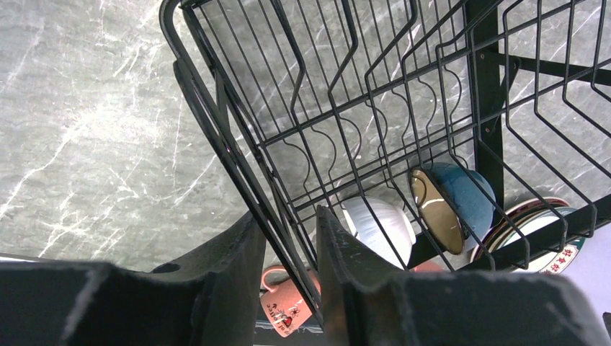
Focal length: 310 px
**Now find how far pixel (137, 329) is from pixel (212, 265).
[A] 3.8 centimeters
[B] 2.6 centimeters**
A

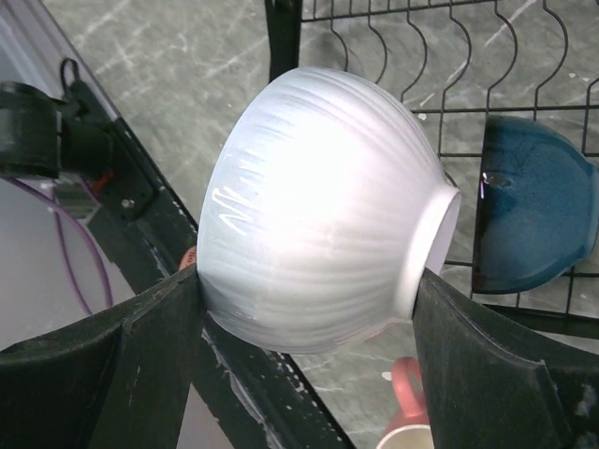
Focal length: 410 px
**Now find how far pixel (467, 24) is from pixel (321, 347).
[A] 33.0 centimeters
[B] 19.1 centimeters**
A

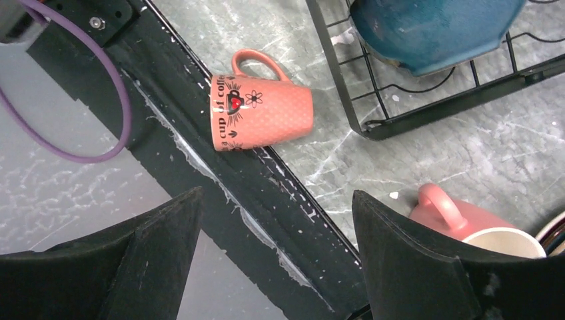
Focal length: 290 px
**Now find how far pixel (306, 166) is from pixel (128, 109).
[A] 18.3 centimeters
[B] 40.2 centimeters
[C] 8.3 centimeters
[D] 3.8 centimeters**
A

